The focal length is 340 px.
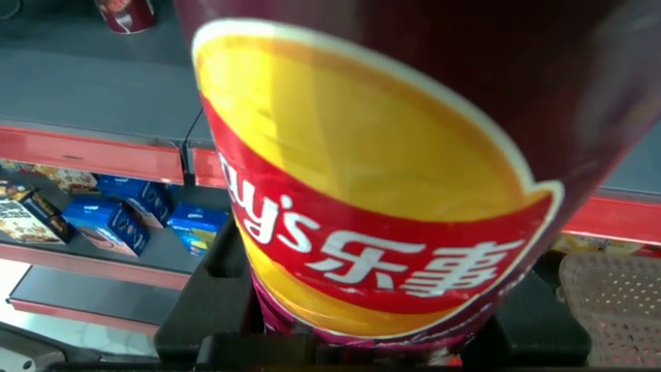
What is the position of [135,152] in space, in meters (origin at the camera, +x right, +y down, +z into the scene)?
(-0.205, -0.035, 0.356)

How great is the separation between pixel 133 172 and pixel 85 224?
368 millimetres

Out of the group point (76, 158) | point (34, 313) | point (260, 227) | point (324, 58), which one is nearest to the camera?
point (324, 58)

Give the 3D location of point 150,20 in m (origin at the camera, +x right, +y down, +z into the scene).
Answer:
(-0.257, -0.237, 0.482)

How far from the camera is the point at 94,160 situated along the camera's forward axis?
37.1 centimetres

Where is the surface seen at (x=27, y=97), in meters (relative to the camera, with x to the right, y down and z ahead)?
(-0.364, -0.106, 0.404)

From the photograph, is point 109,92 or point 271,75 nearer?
point 271,75

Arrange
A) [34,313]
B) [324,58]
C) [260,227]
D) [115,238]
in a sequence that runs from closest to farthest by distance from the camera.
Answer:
[324,58] → [260,227] → [115,238] → [34,313]

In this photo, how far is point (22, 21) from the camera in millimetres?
499

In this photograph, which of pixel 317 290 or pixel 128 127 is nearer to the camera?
pixel 317 290

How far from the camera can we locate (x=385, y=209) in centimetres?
4.8

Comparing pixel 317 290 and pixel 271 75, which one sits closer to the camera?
pixel 271 75

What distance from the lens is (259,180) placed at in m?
0.052

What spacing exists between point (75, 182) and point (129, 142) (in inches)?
21.43

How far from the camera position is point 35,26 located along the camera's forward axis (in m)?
0.491

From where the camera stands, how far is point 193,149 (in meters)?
0.347

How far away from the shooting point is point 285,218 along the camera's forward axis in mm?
54

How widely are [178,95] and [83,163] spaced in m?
0.129

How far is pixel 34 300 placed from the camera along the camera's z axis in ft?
3.472

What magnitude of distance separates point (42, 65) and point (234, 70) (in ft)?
1.823

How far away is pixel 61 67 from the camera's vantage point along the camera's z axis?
1.427 ft

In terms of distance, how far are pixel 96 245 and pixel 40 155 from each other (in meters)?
0.392

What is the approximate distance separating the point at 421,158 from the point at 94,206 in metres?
0.750
